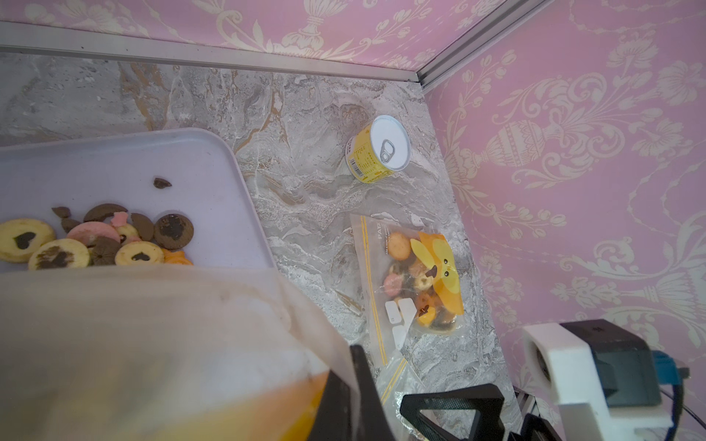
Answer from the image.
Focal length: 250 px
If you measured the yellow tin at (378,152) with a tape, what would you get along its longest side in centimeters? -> 9.5
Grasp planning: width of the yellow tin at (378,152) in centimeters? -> 6.8
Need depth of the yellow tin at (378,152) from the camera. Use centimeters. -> 32.7
